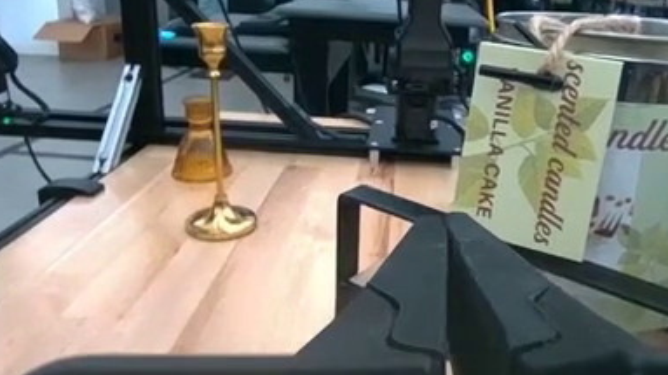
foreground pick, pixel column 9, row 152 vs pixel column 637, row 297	pixel column 637, row 297
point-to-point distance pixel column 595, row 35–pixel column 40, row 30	567cm
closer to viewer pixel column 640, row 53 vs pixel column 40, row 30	pixel column 640, row 53
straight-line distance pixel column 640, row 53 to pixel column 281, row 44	118cm
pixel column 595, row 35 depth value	13cm
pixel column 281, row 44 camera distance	125cm
